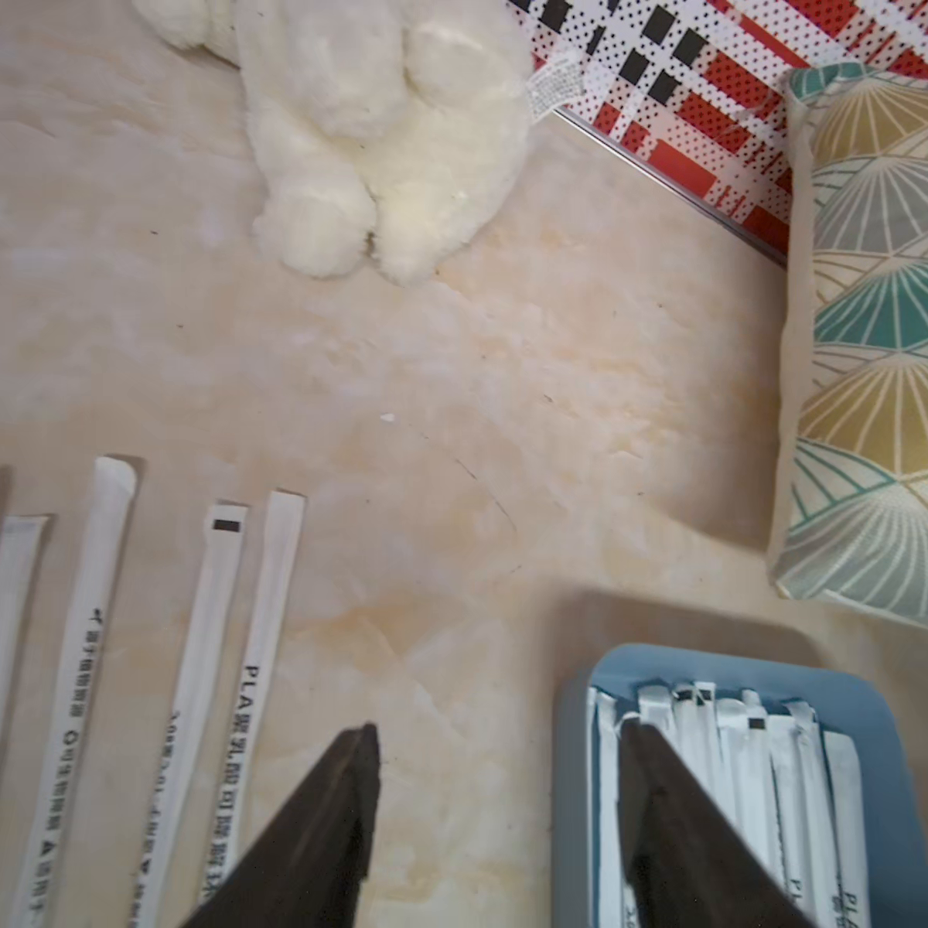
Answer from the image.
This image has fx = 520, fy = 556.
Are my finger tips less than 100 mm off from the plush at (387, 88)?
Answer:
No.
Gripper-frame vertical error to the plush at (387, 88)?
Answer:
Up by 118 mm.
